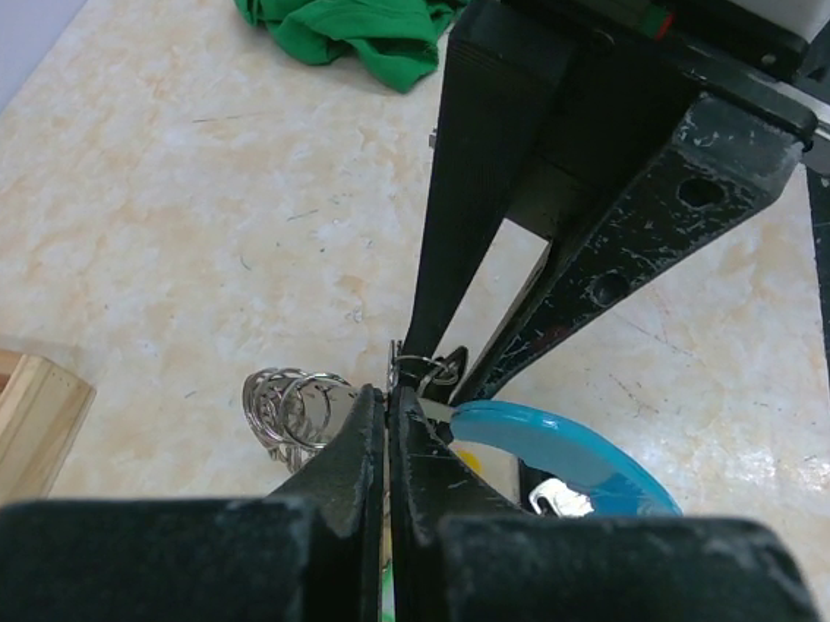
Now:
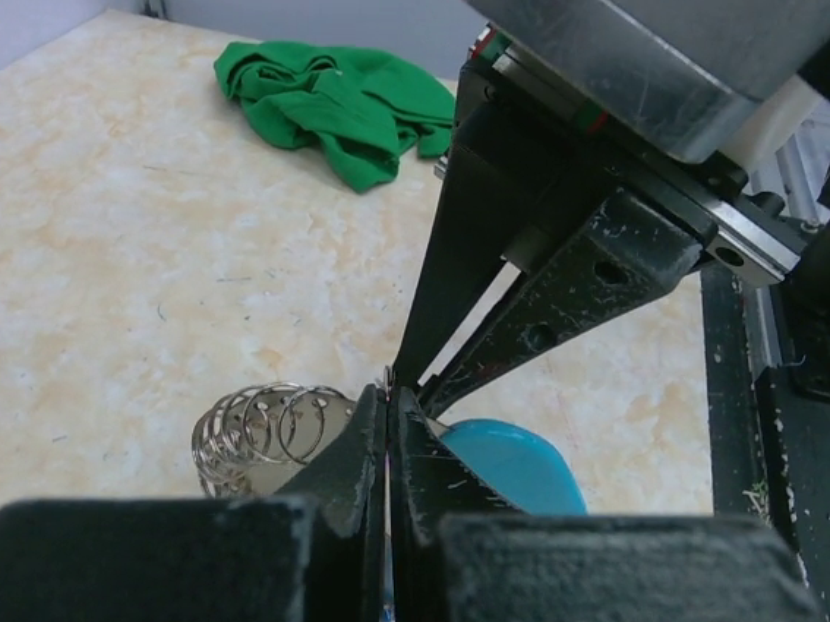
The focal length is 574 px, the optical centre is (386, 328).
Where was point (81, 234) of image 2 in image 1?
[157, 204]
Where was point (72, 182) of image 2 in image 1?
[136, 154]
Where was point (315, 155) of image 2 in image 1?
[351, 64]
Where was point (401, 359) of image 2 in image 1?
moved
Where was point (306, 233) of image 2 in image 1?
[360, 150]
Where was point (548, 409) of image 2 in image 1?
hidden
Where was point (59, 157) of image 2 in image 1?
[118, 133]
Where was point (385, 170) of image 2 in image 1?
[425, 61]
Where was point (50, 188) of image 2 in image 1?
[119, 165]
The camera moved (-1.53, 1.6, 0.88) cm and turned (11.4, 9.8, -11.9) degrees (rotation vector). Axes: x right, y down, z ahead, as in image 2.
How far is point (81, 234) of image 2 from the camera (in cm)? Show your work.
Match in image 1: (157, 204)
Lens distortion: small
Corrected for the turn = (157, 204) rotated by (-11.4, -9.8, 11.9) degrees = (65, 257)
Disparity in y = 257 - 234 = 23 px
Pixels from centre = 257 - 328 = -71 px
Depth = (focal length · move down - pixels from centre · move ahead) / disparity = (574 · 1.6 - (-71) · 0.88) / 23 = (918.4 - (-62.48)) / 23 = 980.88 / 23 = 42.6 cm
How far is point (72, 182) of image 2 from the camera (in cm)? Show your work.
Match in image 1: (136, 154)
Lens distortion: small
Corrected for the turn = (136, 154) rotated by (-11.4, -9.8, 11.9) degrees = (58, 204)
Disparity in y = 204 - 182 = 22 px
Pixels from centre = 204 - 328 = -124 px
Depth = (focal length · move down - pixels from centre · move ahead) / disparity = (574 · 1.6 - (-124) · 0.88) / 22 = (918.4 - (-109.12)) / 22 = 1027.52 / 22 = 46.7 cm
